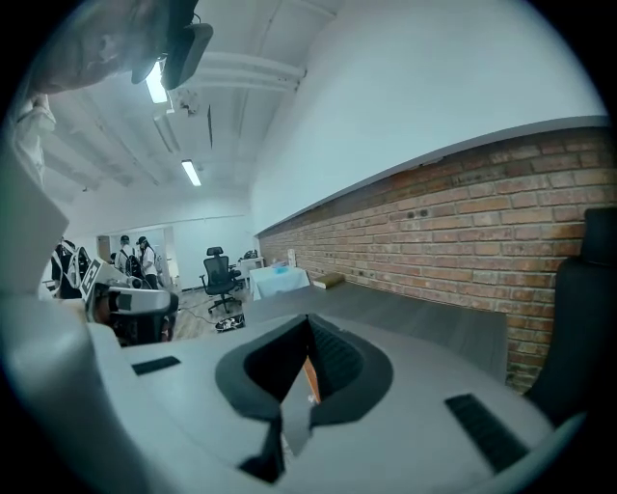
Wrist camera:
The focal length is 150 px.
> Guess how far the surface at (194, 196) is from the lens. Round it.
The surface at (194, 196) lies at roughly 3.6 meters from the camera.
> Estimate how far the surface at (271, 270) lies from the surface at (194, 196) in the physical scene. Round it.
The direct distance between the surface at (194, 196) and the surface at (271, 270) works out to 3.9 meters.
> what's the real distance the surface at (324, 232) to the surface at (385, 126)
Round it.
A string stretched from the surface at (324, 232) to the surface at (385, 126) would measure 0.9 meters.
> how about the surface at (211, 292), is it farther than 5 meters from the camera
No
